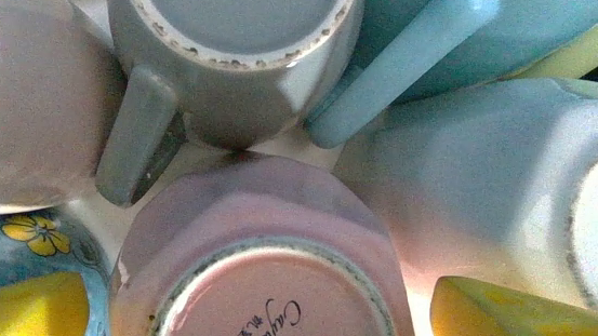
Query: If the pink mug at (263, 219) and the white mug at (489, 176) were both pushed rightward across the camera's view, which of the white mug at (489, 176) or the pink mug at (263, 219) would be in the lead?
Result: the white mug
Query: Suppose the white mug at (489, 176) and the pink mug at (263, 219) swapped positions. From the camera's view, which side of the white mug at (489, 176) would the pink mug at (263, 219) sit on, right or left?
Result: right
